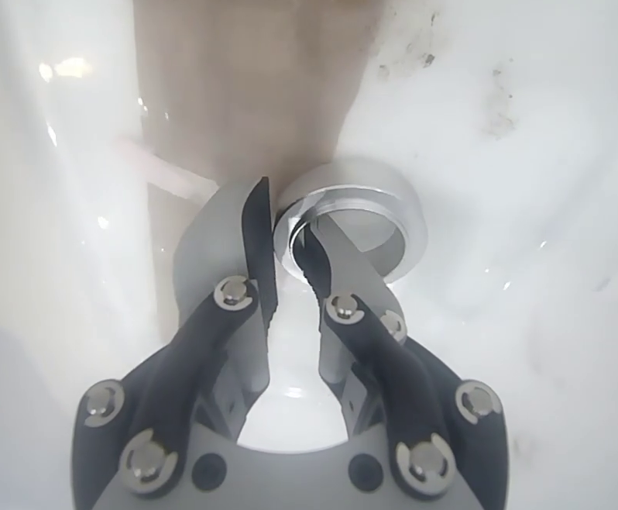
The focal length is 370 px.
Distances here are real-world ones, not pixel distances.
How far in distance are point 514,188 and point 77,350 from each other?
0.869 ft

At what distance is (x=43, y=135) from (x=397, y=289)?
14.9 centimetres

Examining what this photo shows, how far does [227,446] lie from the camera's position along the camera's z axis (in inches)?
2.56

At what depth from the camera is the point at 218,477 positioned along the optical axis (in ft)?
0.21

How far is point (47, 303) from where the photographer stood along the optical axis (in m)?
0.20

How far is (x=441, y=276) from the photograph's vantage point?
15.4cm

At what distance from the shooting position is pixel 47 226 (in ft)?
0.51

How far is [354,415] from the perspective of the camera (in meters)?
0.09

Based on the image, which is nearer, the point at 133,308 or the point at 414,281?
the point at 414,281

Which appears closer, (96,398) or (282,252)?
(96,398)

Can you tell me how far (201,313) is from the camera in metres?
0.09

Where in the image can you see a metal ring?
(410, 227)

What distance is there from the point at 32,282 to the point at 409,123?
0.669 feet

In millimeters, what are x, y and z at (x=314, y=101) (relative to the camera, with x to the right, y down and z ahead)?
(2, -44, 103)

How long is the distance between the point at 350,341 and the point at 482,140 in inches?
2.79

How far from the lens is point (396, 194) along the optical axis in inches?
4.70

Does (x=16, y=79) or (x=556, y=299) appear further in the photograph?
(x=556, y=299)

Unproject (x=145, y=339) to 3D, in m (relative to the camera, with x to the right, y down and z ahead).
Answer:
(-0.095, 0.050, 0.217)
